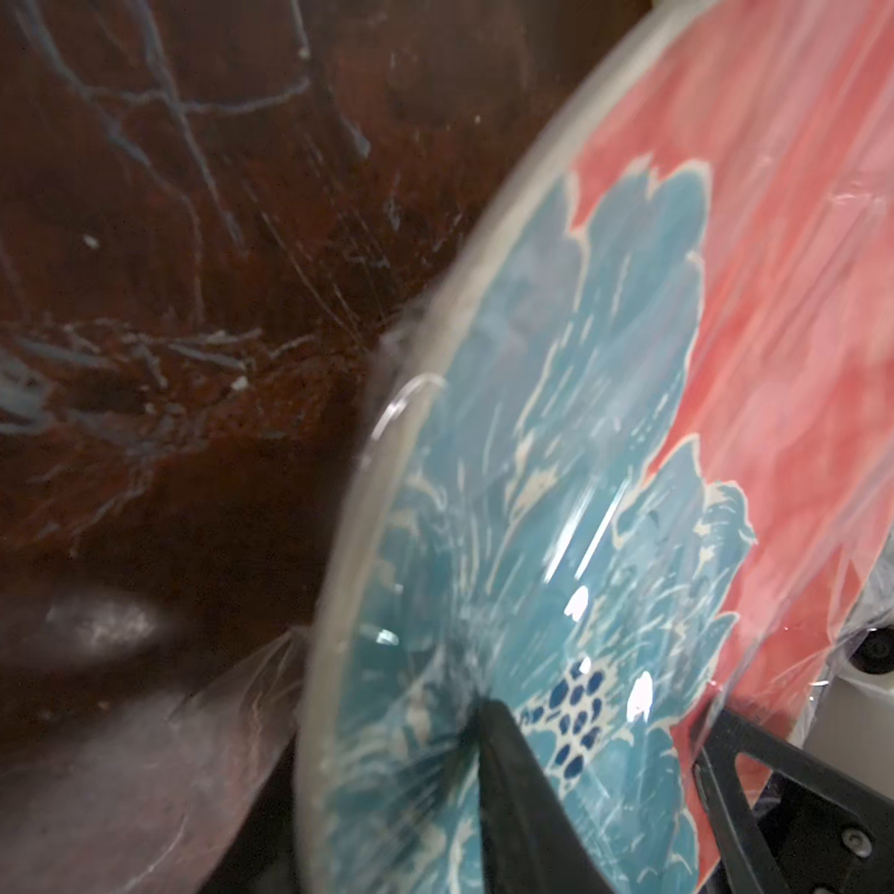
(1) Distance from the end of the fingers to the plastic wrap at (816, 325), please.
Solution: Something like 13.3 cm.
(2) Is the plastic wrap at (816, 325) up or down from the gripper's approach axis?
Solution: You'd move up.
